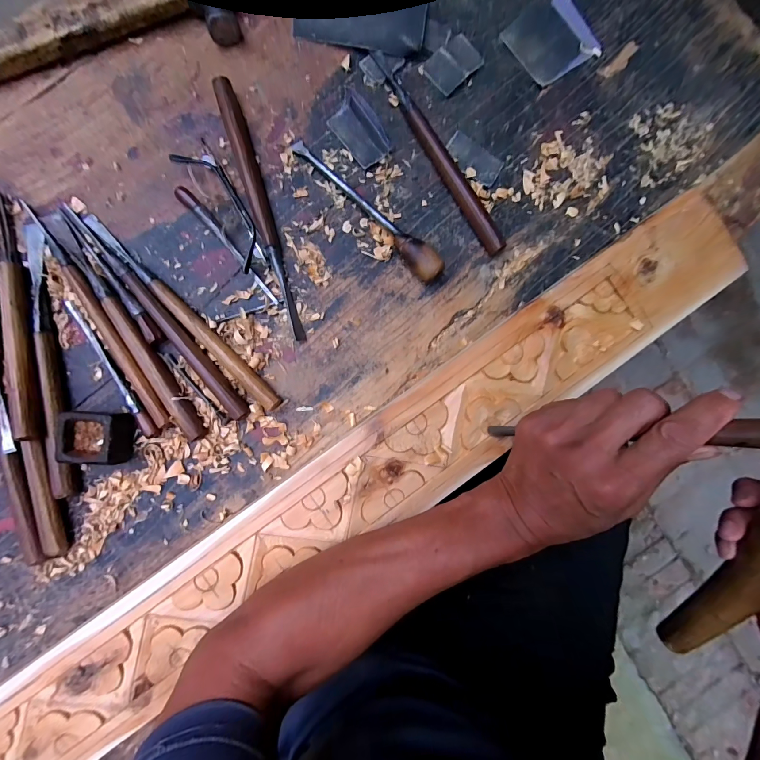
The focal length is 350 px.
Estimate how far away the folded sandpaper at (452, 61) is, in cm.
35.5
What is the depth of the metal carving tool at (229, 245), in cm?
33.0
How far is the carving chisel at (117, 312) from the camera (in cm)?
32.1
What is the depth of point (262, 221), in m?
0.322
